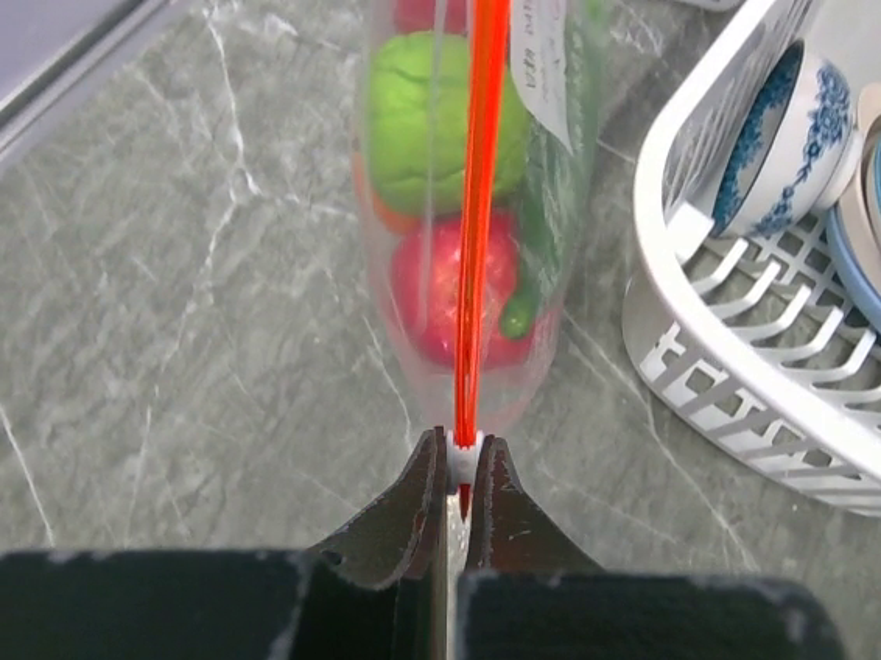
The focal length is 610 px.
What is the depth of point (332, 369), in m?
0.405
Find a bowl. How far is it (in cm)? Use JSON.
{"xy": [797, 148], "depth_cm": 32.3}
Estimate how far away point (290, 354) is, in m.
0.407
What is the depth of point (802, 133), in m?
0.321
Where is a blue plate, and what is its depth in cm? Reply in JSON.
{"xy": [866, 296], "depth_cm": 34.6}
